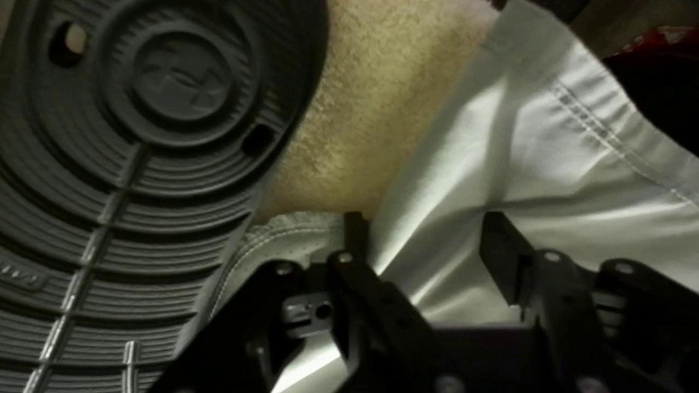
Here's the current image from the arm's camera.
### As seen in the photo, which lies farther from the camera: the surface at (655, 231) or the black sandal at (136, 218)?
the surface at (655, 231)

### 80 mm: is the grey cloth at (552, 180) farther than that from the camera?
yep

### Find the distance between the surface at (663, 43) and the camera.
602 mm

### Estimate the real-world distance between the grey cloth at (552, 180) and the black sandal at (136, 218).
145 mm

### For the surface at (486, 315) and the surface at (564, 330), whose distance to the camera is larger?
the surface at (486, 315)

